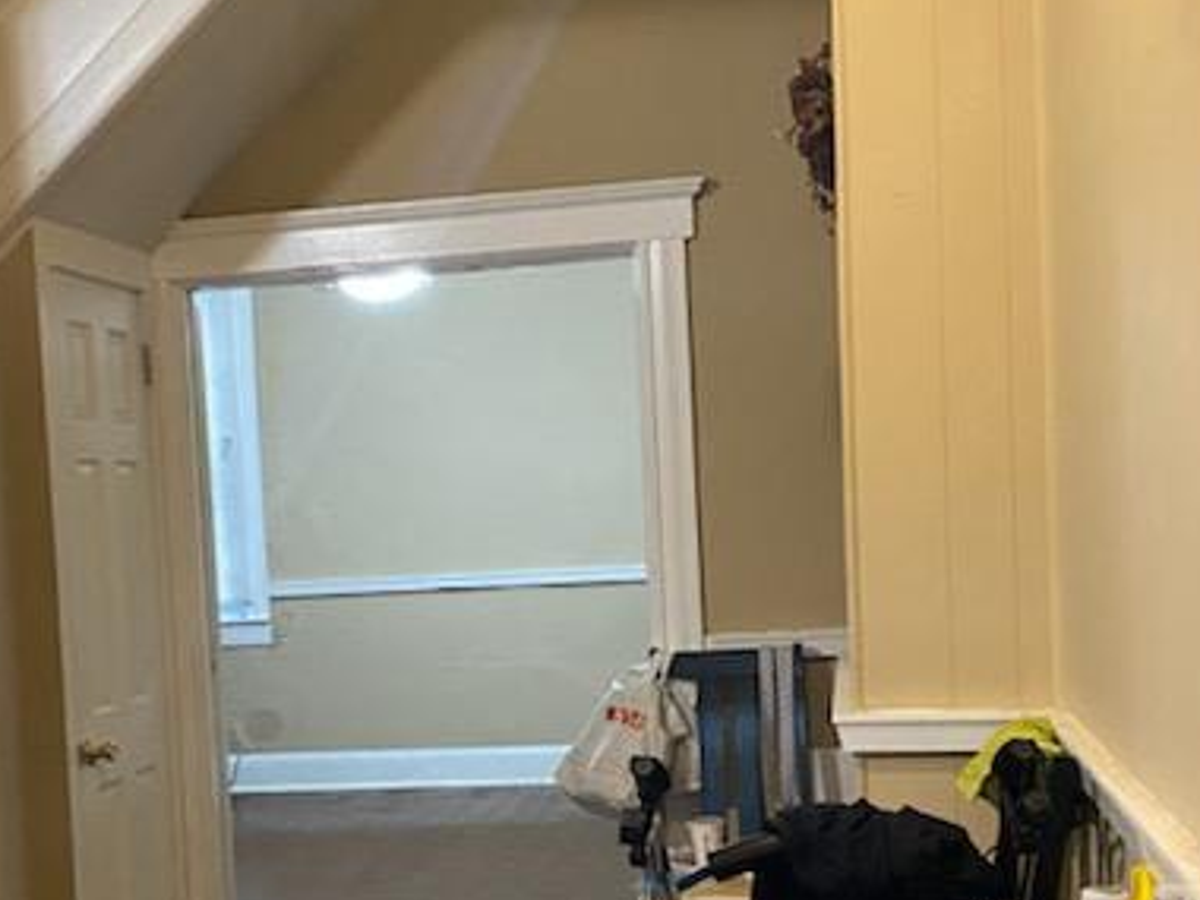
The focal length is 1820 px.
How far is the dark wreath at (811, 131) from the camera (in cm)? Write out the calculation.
Edge pixels: (824, 45), (828, 217)
Physical size ≈ 35.1 cm
Size in pixels = √((828 − 824)² + (217 − 45)²) = 172 px
Distance = focal length × physical size ÷ size in pixels = 1820 × 35.1 ÷ 172 = 371.4 cm
